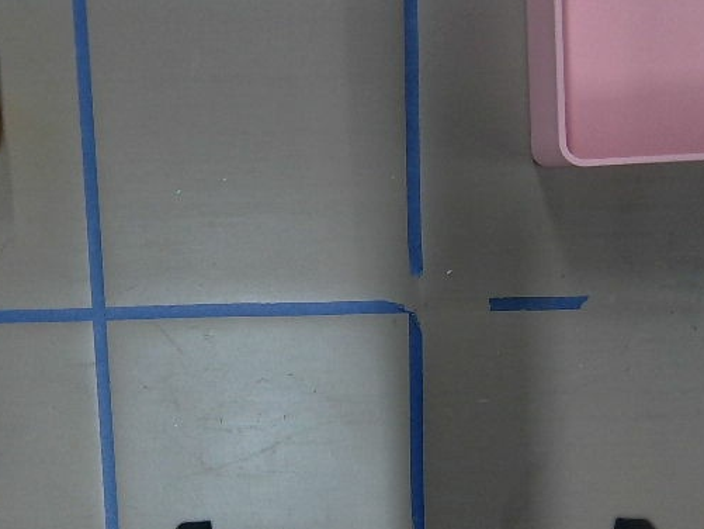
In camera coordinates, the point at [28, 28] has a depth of 486 mm.
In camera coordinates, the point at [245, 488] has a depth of 503 mm.
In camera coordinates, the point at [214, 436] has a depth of 501 mm.
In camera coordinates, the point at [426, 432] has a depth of 496 mm.
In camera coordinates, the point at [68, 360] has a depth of 500 mm.
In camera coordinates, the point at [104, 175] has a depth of 491 mm.
